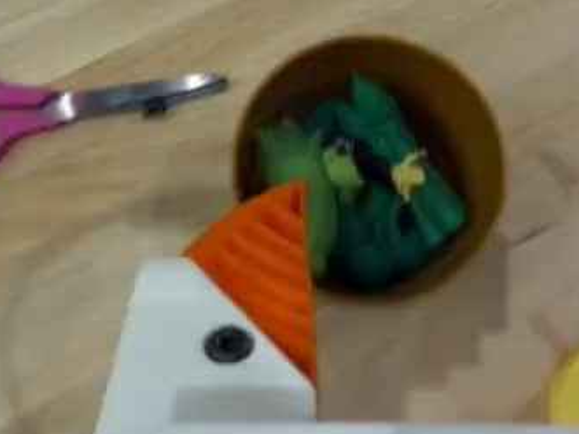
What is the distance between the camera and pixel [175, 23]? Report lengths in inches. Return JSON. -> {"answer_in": 17.9}
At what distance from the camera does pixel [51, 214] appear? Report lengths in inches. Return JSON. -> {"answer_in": 16.6}
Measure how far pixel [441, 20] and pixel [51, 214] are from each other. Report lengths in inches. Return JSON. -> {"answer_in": 12.0}
